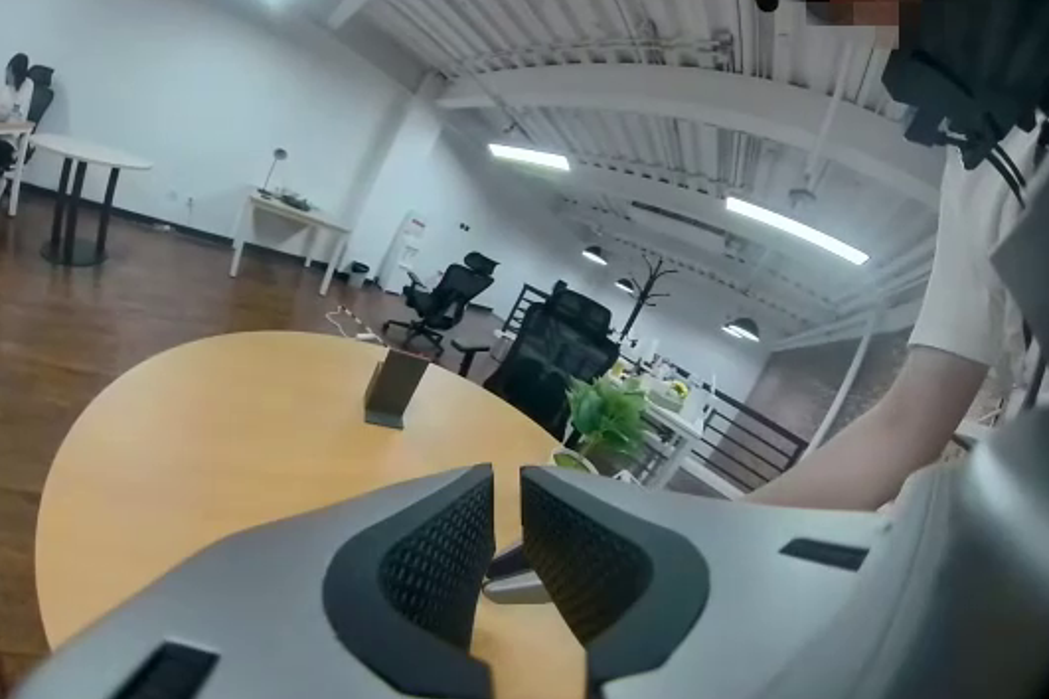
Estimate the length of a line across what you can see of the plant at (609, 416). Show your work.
Actual span: about 12.5 cm
Edges: (571, 416), (641, 416)
Span in pixels = 641 - 571 = 70 px
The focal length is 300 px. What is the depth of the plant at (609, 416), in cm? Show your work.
Distance = focal length * actual span / span in pixels = 300 * 12.5 / 70 = 53.6 cm
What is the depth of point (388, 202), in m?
3.729
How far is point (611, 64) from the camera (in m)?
1.975
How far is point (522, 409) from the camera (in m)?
1.463
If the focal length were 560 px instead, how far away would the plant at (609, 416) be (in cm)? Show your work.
Distance = focal length * actual span / span in pixels = 560 * 12.5 / 70 = 100.0 cm
